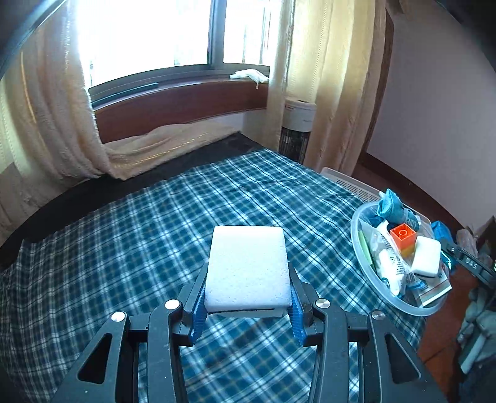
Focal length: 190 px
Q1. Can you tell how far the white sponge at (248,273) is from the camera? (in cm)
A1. About 10 cm.

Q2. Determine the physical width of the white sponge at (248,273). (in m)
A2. About 0.04 m.

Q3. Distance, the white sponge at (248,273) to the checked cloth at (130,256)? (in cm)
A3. About 21 cm.

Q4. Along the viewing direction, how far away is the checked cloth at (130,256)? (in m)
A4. About 0.23 m.

